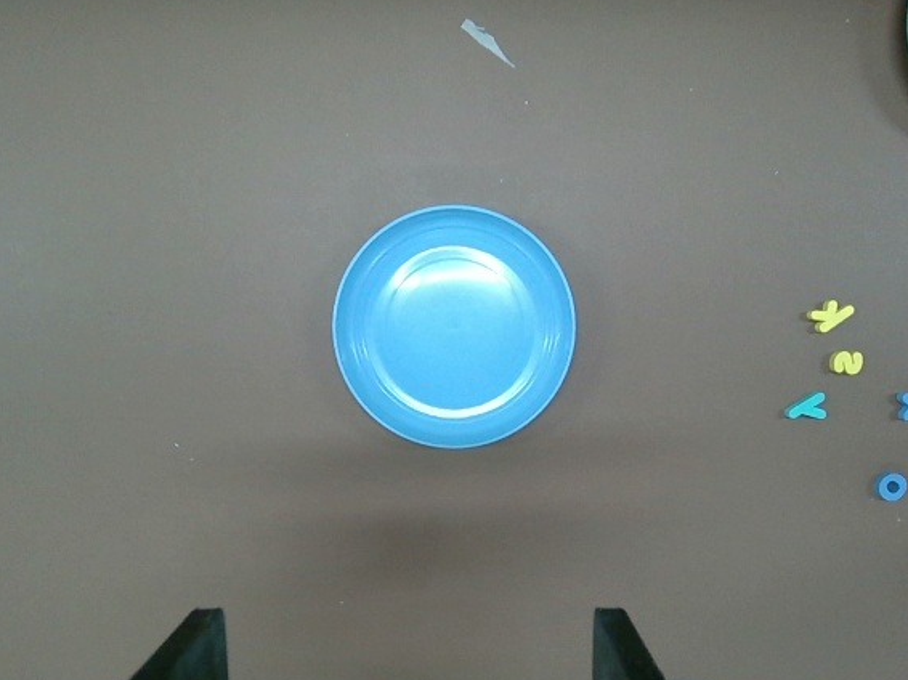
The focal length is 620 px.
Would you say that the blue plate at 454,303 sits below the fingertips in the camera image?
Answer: No.
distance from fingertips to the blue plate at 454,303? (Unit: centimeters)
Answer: Approx. 38.0 cm.
